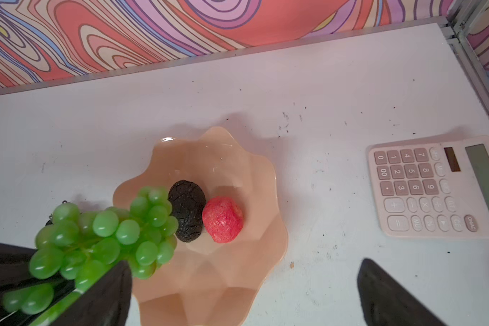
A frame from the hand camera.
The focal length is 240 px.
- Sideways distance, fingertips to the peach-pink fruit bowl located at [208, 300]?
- From here, 1.9 in left.
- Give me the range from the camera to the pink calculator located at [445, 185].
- Looks like 13.1 in.
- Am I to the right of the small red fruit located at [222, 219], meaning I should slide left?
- Yep
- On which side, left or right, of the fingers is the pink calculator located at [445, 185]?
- Right.
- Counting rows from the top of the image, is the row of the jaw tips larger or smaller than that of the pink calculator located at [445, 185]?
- The row number is larger for the jaw tips.
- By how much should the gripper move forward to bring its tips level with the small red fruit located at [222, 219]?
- That'd be 7.1 in.
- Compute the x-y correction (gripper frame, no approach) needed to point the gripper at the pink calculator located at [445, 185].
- The gripper should go 10.8 in right and 4.6 in down.
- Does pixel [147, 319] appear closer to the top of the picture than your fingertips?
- Nope.
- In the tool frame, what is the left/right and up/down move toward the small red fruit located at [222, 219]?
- Move 1.3 in left and 5.9 in down.
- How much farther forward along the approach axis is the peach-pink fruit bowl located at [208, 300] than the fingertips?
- It's 5.0 in.
